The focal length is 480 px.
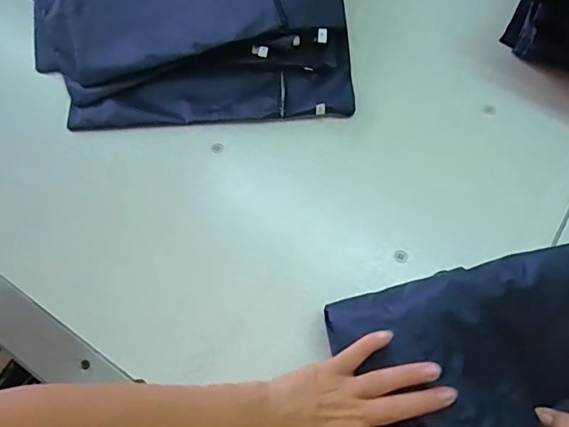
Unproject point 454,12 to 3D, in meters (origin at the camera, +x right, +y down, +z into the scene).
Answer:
(0.223, -0.265, 0.634)

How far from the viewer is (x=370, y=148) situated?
546mm

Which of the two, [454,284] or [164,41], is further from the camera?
[164,41]

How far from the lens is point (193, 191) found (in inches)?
21.11

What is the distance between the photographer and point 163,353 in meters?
0.468

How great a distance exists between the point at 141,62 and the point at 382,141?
12.11 inches

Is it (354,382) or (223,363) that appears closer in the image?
(354,382)

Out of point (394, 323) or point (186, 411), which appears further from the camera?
point (394, 323)

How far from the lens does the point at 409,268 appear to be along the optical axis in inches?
19.31

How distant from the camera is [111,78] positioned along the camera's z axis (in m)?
0.575

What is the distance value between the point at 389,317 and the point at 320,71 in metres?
0.318

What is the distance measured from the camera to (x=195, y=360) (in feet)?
1.523

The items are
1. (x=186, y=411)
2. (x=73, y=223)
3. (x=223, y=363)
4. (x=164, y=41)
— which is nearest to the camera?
(x=186, y=411)

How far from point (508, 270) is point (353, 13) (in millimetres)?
388

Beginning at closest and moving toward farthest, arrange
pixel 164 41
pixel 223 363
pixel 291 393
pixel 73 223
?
pixel 291 393 → pixel 223 363 → pixel 73 223 → pixel 164 41

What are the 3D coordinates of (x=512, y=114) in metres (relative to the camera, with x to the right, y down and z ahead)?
(0.270, -0.117, 0.575)

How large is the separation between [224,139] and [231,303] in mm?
191

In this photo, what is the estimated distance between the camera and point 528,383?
39.4 centimetres

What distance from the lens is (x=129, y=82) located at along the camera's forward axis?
0.576 meters

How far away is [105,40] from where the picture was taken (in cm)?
58.7

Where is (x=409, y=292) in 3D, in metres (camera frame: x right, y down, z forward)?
(0.110, 0.069, 0.425)

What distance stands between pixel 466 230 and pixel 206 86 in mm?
341

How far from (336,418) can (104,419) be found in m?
0.173
